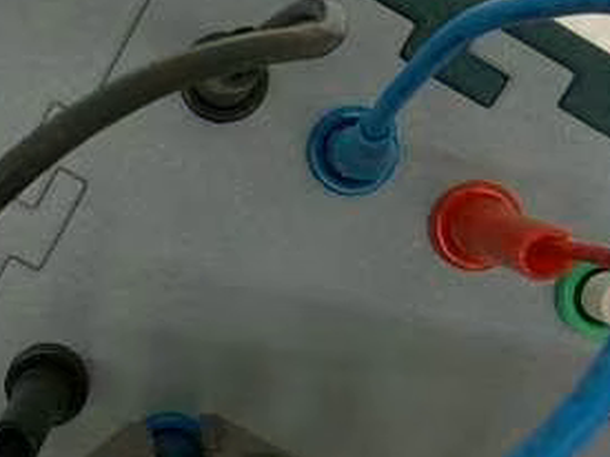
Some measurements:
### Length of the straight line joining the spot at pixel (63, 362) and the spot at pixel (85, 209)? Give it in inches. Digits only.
1.0

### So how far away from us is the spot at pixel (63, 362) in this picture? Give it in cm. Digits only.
14.6

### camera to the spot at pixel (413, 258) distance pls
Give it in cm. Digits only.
15.4

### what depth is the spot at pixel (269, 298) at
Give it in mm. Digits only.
151

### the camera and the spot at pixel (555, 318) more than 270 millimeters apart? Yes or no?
No

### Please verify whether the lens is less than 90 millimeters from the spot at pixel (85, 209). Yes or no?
No

